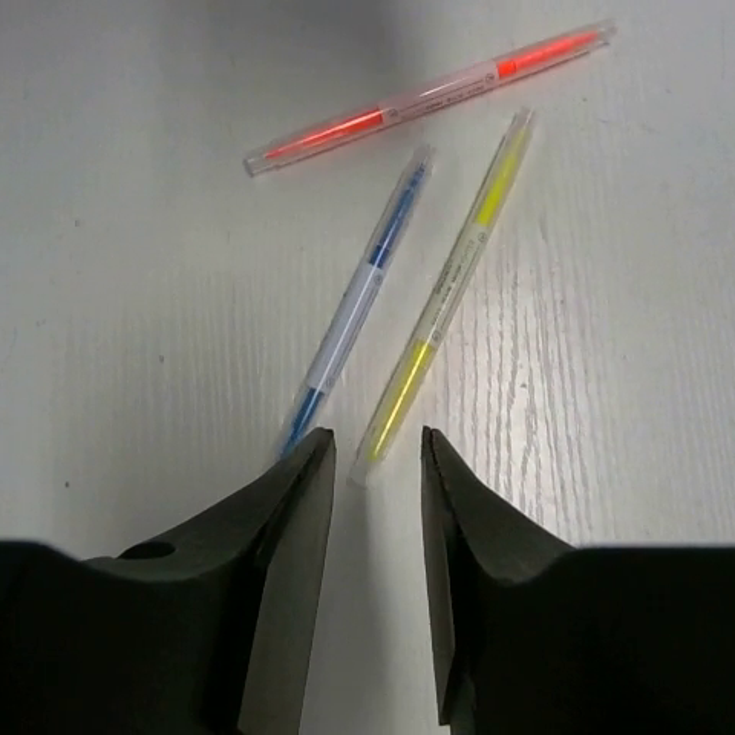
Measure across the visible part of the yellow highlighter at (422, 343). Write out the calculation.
Physical size: about 15.5 cm
Endpoints: (359, 479), (532, 112)
Size in the image = sqrt((532 - 359)^2 + (479 - 112)^2) = 406 px
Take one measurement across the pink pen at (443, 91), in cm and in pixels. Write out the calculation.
Physical size: about 15.7 cm
Endpoints: (245, 166), (614, 28)
Size in the image = sqrt((614 - 245)^2 + (166 - 28)^2) = 394 px
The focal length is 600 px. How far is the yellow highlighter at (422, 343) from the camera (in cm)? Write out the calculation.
Distance from the camera = focal length * physical size / size in the image = 600 * 15.5 / 406 = 22.9 cm
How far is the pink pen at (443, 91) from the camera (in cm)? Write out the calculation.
Distance from the camera = focal length * physical size / size in the image = 600 * 15.7 / 394 = 23.9 cm
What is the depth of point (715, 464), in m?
0.22
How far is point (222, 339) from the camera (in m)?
0.21
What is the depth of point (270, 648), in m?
0.08
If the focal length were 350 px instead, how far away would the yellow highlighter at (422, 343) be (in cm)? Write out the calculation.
Distance from the camera = focal length * physical size / size in the image = 350 * 15.5 / 406 = 13.4 cm
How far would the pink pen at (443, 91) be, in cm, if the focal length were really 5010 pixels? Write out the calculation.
Distance from the camera = focal length * physical size / size in the image = 5010 * 15.7 / 394 = 199.6 cm
